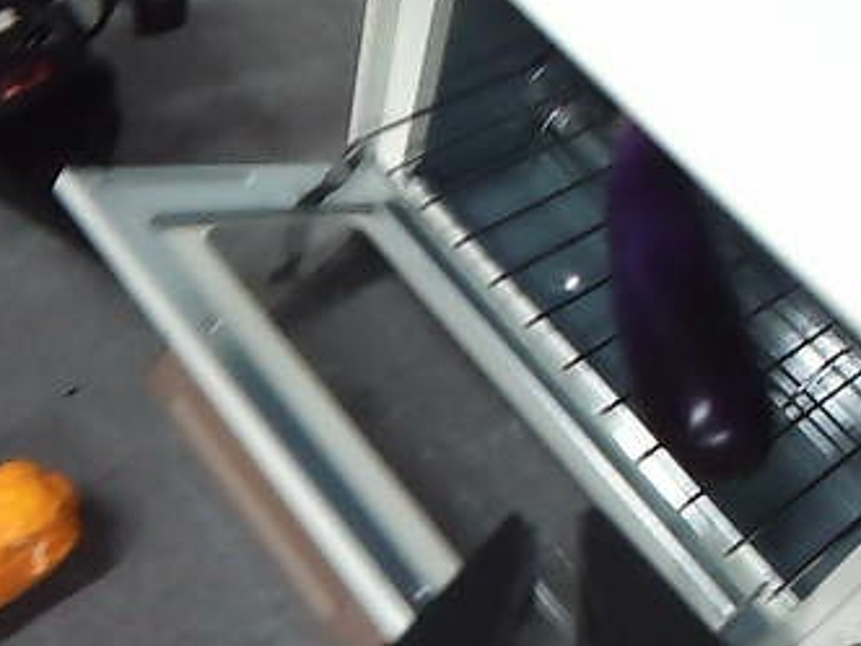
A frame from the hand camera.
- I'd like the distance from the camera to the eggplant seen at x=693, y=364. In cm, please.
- Approximately 45.6 cm.
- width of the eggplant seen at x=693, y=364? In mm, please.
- Approximately 48 mm.
